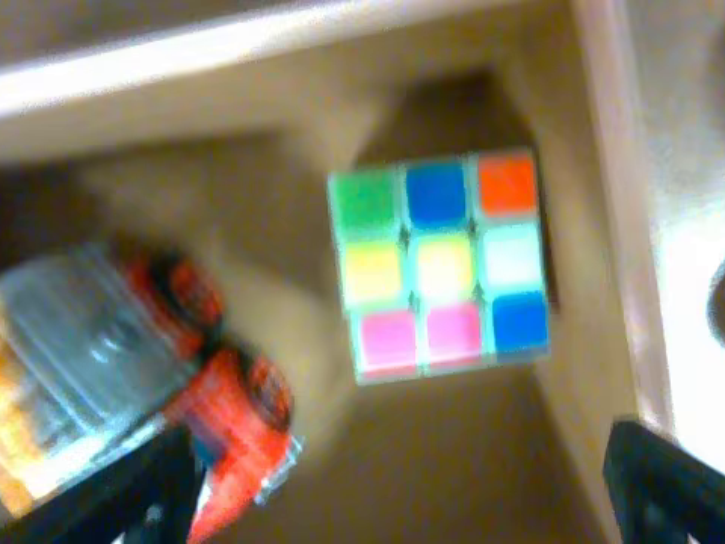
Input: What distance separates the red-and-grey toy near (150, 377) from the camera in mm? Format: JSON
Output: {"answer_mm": 142}
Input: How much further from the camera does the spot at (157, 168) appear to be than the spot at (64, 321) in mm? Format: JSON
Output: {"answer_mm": 59}
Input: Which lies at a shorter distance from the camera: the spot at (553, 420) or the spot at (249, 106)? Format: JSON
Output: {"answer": "spot at (249, 106)"}
